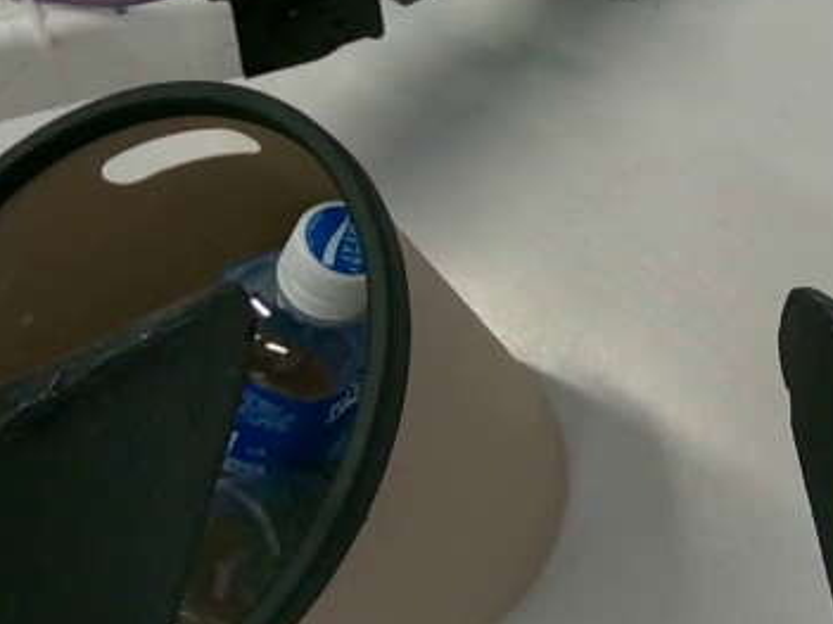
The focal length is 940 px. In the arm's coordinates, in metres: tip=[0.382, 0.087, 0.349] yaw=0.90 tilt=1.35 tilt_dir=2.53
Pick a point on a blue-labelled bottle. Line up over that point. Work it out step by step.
Blue-labelled bottle: pixel (307, 288)
Where the gripper would land: (717, 537)
Error right in the picture ~ -0.094 m
Error up in the picture ~ 0.048 m
Picture right, in the arm's axes = (cos(yaw), sin(yaw)) = (cos(0.90), sin(0.90)) = (0.622, 0.783)
Picture up, in the arm's axes = (-sin(yaw), cos(yaw)) = (-0.783, 0.622)
Move = error right * picture right + error up * picture up = -0.094 * (0.622, 0.783) + 0.048 * (-0.783, 0.622) = (-0.096, -0.044) m
Target = tip + move = (0.382, 0.087) + (-0.096, -0.044) = (0.286, 0.043) m
Length of the move = sqrt((-0.096)**2 + (-0.044)**2) = 0.106 m
Already lined up (within 0.02 m)? 0.106 >= 0.02, so no
